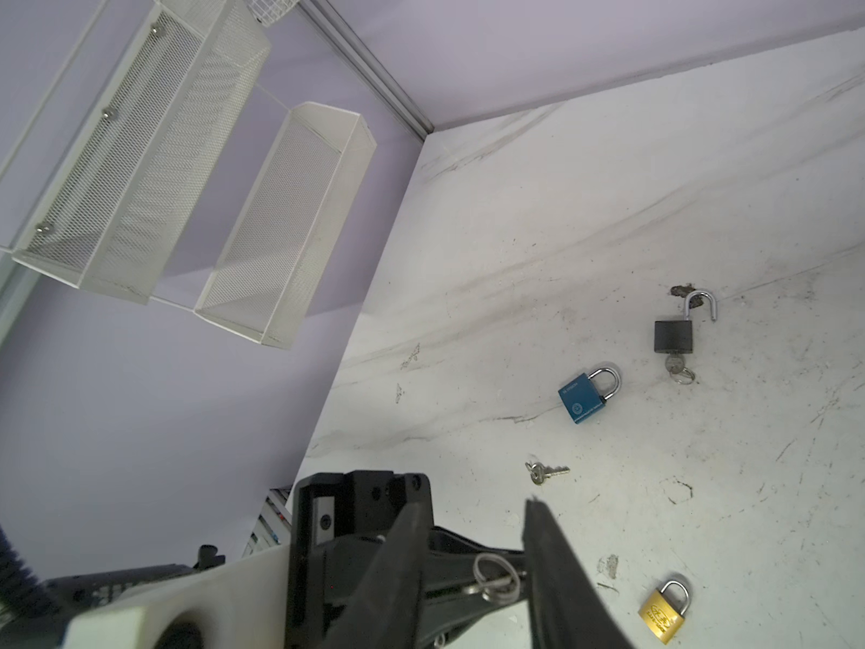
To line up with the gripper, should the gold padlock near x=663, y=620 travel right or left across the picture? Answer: Left
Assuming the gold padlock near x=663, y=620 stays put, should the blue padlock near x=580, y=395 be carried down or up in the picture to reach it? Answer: Down
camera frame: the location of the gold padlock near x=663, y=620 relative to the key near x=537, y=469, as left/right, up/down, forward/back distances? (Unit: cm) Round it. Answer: Right by 8 cm, down by 7 cm, back by 11 cm
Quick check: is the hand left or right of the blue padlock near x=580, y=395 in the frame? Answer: Left
